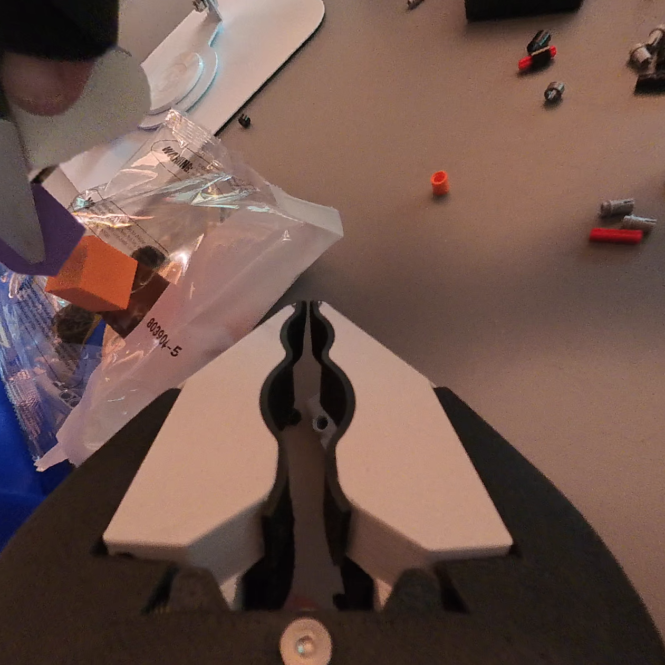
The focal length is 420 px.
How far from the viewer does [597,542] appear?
0.065 meters

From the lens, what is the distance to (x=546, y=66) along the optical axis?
217 millimetres

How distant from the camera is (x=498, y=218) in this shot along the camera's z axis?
19.1 centimetres

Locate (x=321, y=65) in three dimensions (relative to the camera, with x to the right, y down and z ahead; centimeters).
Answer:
(-0.9, -17.5, 28.9)

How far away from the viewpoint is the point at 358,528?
68 mm

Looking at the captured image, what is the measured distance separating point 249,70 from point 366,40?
89 mm

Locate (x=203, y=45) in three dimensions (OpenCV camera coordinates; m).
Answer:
(-0.106, -0.230, 0.349)

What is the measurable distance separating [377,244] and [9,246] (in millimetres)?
150

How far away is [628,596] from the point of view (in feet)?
0.191

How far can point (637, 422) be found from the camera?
0.140 m

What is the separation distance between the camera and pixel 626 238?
0.163m

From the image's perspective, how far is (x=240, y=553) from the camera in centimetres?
6.7

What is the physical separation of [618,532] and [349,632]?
0.387 feet

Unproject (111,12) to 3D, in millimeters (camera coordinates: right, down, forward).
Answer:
(-53, -75, 102)

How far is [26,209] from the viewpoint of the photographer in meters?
0.133
